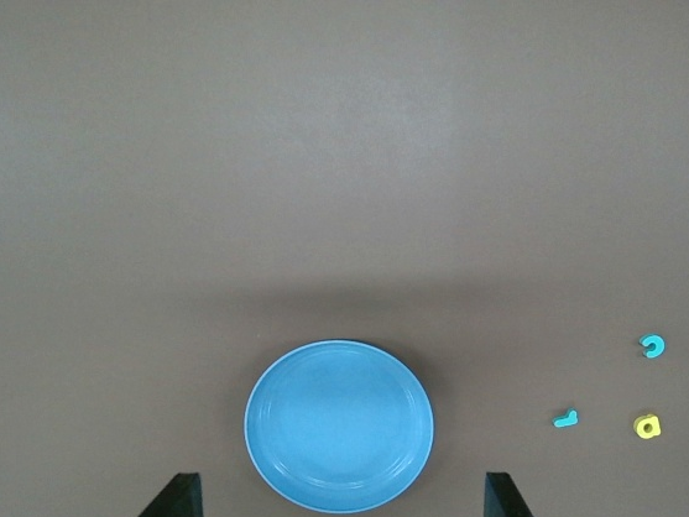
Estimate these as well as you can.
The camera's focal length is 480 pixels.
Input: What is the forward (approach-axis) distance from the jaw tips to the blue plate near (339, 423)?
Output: 34.7 centimetres
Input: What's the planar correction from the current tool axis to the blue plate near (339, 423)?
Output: 2.9 centimetres left, 10.0 centimetres down
